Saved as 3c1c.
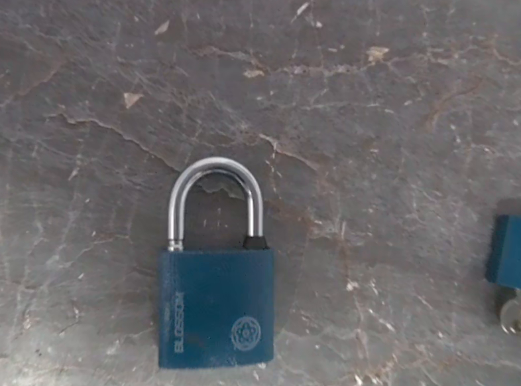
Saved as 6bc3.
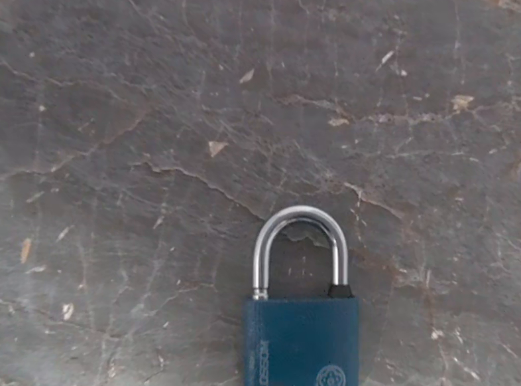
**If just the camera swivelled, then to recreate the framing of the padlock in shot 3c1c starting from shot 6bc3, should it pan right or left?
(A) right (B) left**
(A) right

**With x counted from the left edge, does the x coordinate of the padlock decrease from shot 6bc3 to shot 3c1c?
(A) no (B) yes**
(B) yes

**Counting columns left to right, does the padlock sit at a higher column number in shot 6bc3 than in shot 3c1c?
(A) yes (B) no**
(A) yes

